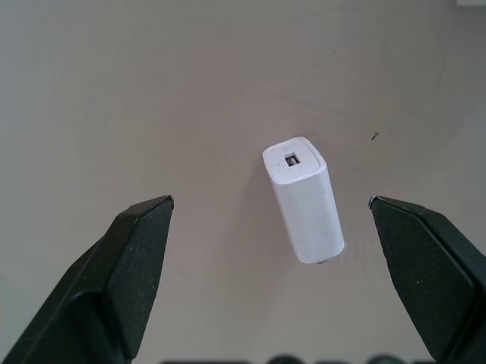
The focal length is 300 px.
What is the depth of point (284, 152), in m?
0.139
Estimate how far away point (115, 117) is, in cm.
14.0
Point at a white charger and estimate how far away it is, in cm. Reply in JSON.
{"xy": [304, 199], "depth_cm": 12.0}
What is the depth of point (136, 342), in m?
0.071
